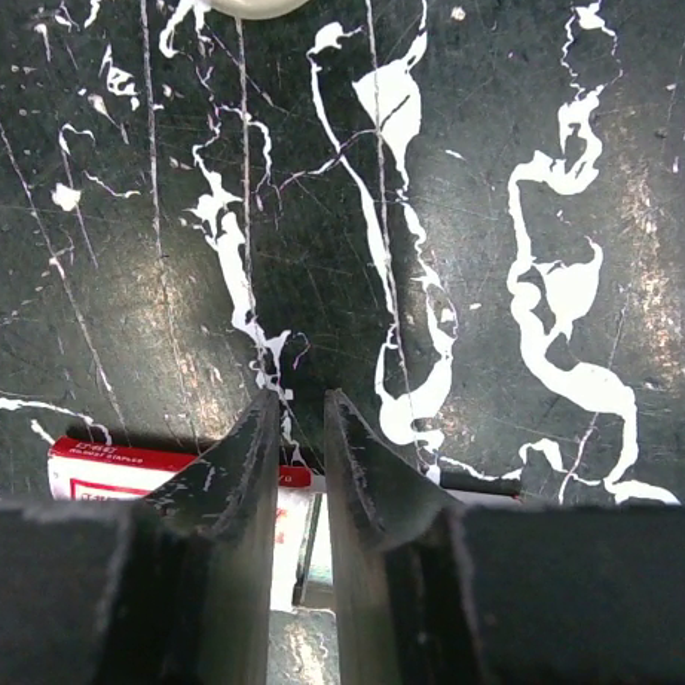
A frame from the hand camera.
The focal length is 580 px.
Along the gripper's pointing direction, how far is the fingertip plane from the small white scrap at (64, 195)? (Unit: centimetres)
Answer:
3.5 centimetres.
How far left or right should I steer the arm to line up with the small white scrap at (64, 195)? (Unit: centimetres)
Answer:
That's 5.8 centimetres to the left.
